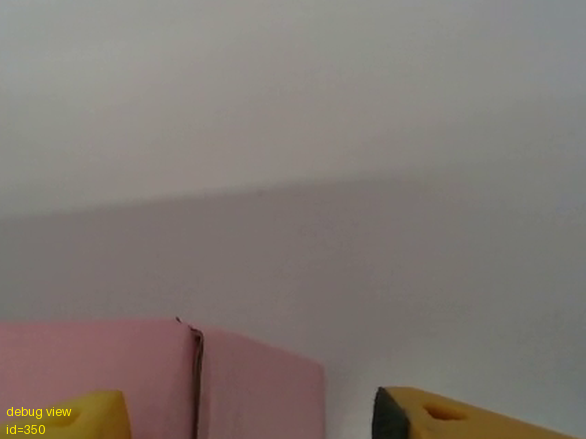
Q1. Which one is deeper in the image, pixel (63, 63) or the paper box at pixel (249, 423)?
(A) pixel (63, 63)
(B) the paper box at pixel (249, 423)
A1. A

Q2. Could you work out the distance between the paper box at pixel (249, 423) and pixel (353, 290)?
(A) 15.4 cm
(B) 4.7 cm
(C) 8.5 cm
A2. C

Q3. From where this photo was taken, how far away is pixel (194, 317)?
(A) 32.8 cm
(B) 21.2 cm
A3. B

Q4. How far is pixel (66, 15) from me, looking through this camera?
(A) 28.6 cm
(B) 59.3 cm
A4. A

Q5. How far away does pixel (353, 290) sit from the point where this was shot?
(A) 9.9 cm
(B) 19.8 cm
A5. B

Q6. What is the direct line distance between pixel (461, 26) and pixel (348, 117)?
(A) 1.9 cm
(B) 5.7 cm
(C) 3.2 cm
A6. B

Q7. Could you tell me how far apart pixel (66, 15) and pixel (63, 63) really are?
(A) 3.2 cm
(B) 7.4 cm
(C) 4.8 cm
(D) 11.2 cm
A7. A

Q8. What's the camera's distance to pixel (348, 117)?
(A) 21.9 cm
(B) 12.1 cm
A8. A

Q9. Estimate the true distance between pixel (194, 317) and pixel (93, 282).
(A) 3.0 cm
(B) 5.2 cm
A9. B

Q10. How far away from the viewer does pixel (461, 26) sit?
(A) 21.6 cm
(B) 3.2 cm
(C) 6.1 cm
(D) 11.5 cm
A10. A

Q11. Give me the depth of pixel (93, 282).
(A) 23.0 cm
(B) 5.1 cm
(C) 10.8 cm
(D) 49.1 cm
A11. A

